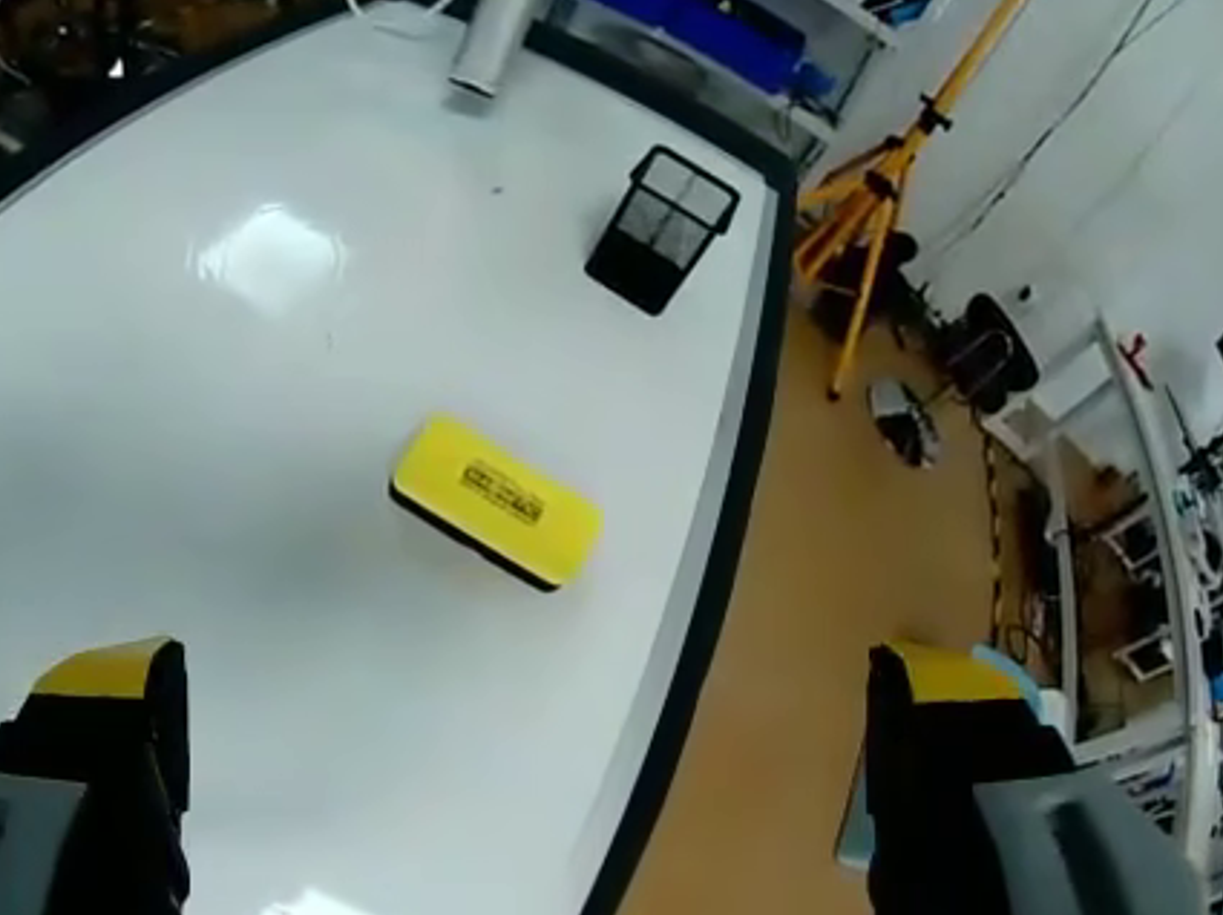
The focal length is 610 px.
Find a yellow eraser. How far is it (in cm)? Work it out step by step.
Position in the image: (458, 479)
Opposite edges: (410, 451), (584, 557)
Span in pixels = √((584 - 410)² + (557 - 451)²) = 204 px
Actual span ≈ 10.6 cm
Depth = focal length × actual span / span in pixels = 610 × 10.6 / 204 = 31.7 cm
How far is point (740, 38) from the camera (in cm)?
161.4
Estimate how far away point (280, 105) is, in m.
0.491
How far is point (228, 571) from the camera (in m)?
0.268
